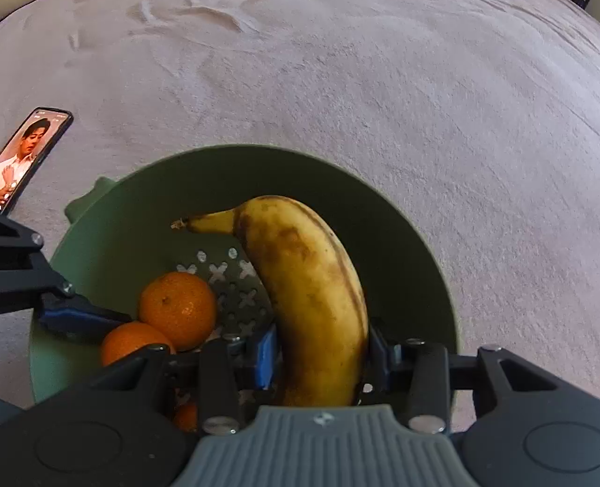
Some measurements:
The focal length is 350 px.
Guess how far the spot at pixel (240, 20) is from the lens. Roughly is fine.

It's about 39cm away.

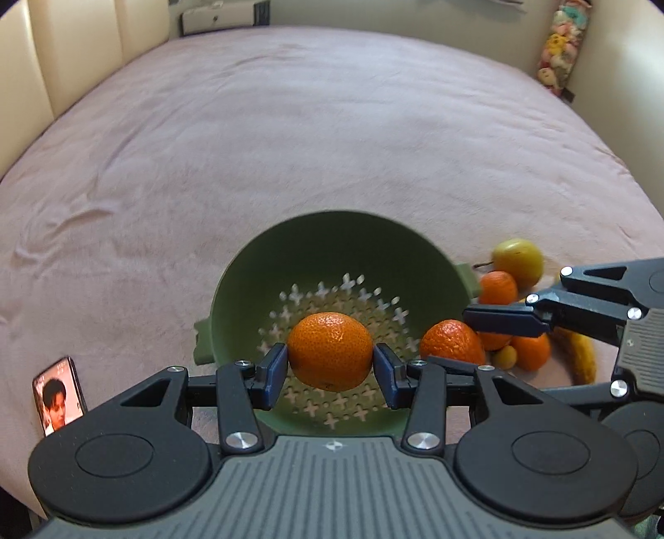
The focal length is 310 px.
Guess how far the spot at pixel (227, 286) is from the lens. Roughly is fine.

It's about 23cm away.

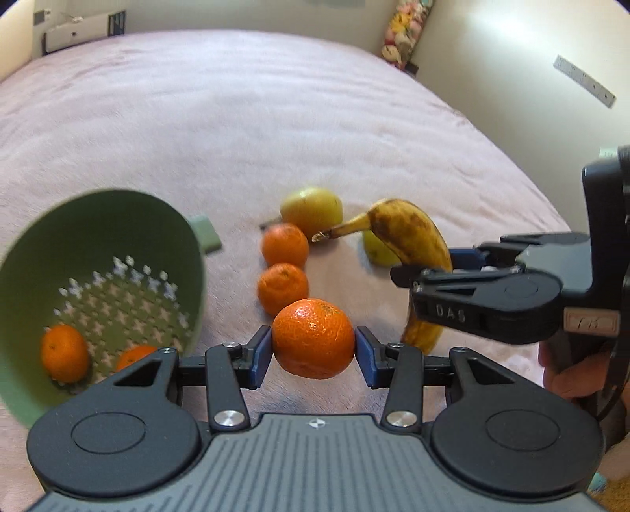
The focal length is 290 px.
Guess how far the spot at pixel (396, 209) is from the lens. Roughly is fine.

It's about 20cm away.

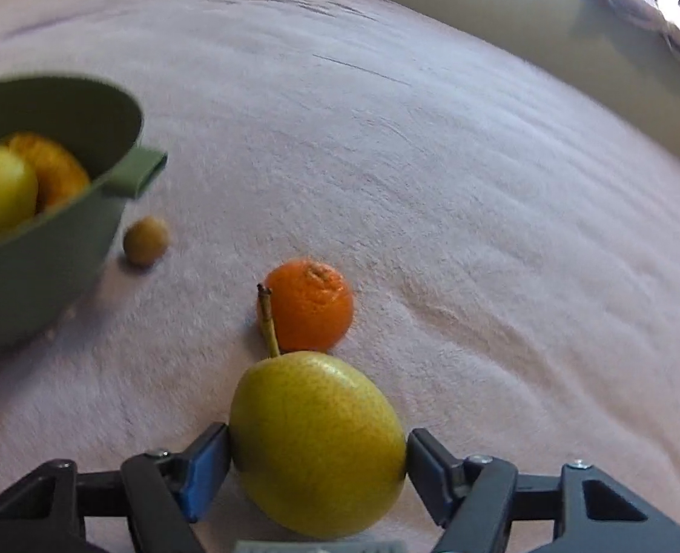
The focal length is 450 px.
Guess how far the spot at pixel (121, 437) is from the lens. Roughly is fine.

It's about 16cm away.

